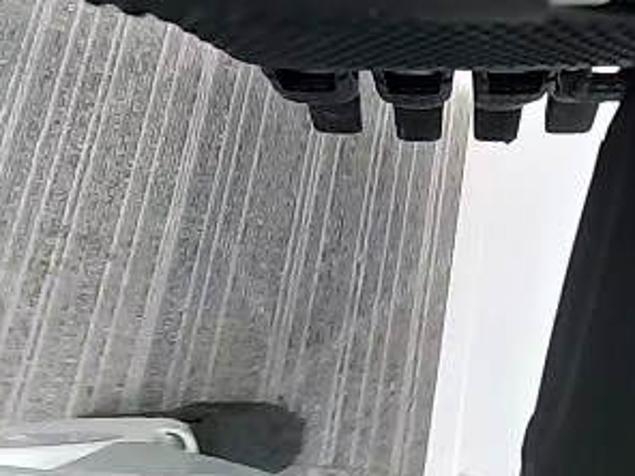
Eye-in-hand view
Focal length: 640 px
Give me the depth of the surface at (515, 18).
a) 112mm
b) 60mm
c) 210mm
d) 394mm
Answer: b
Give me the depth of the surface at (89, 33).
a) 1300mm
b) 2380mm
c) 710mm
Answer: c
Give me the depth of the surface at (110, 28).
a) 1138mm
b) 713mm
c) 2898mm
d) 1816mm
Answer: b
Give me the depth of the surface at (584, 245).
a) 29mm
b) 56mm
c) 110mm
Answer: b
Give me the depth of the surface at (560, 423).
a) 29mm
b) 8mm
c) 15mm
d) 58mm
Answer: d
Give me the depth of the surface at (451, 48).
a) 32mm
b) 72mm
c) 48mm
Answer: b
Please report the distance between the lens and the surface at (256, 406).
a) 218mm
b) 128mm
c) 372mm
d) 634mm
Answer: d
